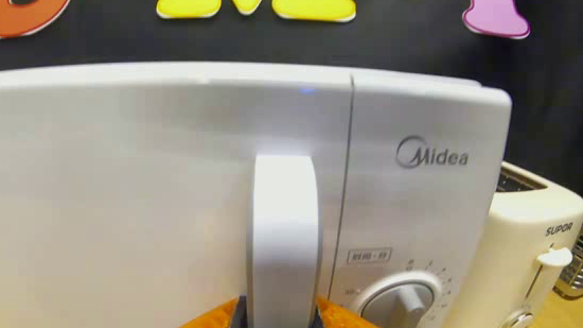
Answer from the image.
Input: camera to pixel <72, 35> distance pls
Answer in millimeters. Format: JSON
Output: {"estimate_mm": 504}
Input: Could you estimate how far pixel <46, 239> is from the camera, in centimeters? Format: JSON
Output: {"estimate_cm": 11.8}
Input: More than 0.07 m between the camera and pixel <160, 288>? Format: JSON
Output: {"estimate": true}
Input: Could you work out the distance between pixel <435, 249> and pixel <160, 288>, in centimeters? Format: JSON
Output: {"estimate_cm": 12.2}
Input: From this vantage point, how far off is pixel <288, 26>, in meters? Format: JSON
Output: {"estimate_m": 0.572}
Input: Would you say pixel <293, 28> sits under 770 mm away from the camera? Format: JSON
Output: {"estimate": true}
